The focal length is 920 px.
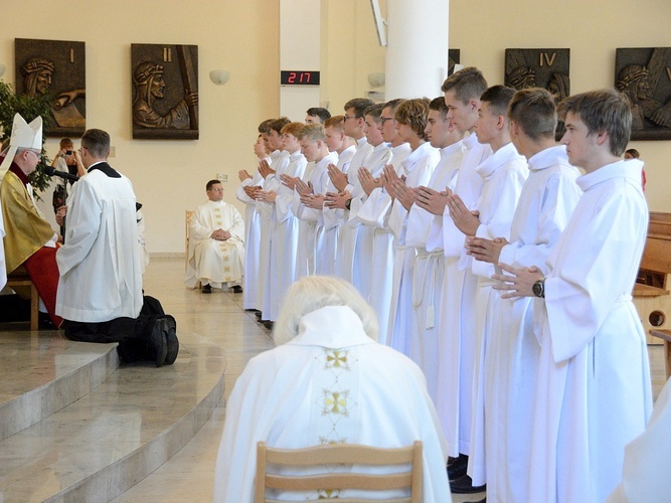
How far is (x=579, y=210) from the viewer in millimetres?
3330

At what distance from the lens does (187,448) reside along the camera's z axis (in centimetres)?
540

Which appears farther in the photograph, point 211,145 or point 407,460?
point 211,145

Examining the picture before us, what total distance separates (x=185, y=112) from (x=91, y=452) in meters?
11.9

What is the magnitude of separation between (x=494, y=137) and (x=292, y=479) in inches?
93.3

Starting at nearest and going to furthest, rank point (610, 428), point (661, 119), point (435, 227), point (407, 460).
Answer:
1. point (407, 460)
2. point (610, 428)
3. point (435, 227)
4. point (661, 119)

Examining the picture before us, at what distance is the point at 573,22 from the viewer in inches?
625

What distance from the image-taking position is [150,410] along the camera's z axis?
5.47 meters

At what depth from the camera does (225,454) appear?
254 cm

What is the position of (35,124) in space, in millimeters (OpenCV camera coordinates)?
(-2207, -937, 6768)

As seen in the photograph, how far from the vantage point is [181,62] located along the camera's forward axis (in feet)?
52.0

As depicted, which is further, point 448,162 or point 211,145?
point 211,145

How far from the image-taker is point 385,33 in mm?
7680

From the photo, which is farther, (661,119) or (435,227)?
(661,119)

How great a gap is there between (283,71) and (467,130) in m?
11.4

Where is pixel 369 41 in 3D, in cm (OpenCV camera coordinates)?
(46, -285, 1256)

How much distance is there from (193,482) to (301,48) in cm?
1201

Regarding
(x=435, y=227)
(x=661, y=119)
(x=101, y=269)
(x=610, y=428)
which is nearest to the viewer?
(x=610, y=428)

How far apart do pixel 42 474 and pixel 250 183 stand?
22.6 ft

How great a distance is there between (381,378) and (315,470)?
0.99 feet

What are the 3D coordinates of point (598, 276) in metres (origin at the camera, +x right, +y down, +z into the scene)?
(0.91, 0.09, 3.21)

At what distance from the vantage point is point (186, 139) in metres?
16.1

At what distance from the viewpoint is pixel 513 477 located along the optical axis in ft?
12.3
